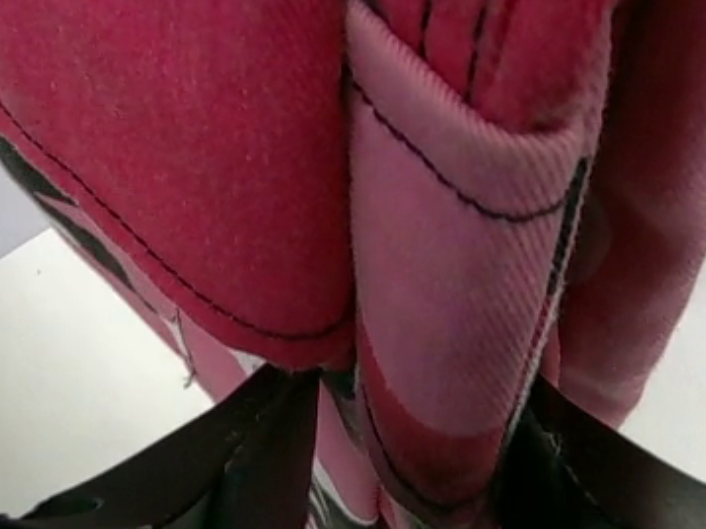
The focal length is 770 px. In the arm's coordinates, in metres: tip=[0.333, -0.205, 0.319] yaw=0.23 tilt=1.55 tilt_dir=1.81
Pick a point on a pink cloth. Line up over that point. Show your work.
Pink cloth: at (405, 152)
Going straight down, the gripper lands at: (395, 361)
Gap right in the picture ≈ 0.015 m
Gap up in the picture ≈ -0.022 m, ignoring height (the point only appears above the landing spot because of the viewpoint)
Picture right, in the arm's axes = (cos(yaw), sin(yaw)) = (cos(0.23), sin(0.23)) = (0.974, 0.228)
Picture up, in the arm's axes = (-sin(yaw), cos(yaw)) = (-0.228, 0.974)
Move = gap right × picture right + gap up × picture up = 0.015 × (0.974, 0.228) + (-0.022) × (-0.228, 0.974) = (0.020, -0.018) m
Goal = tip + move = (0.333, -0.205) + (0.020, -0.018) = (0.353, -0.223) m
Distance to move = √(0.020² + (-0.018)²) = 0.027 m
Lined up before moving (within 0.02 m)? 0.027 ≥ 0.02, so no
